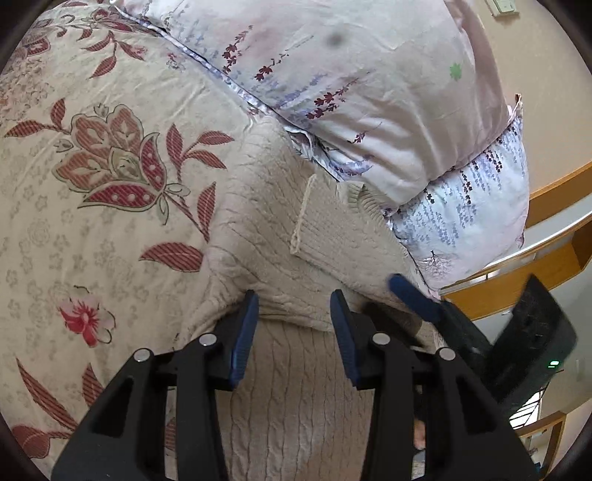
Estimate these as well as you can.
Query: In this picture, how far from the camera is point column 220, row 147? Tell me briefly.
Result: Roughly 16.0 cm.
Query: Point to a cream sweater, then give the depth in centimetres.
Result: column 296, row 236, 17.2 cm
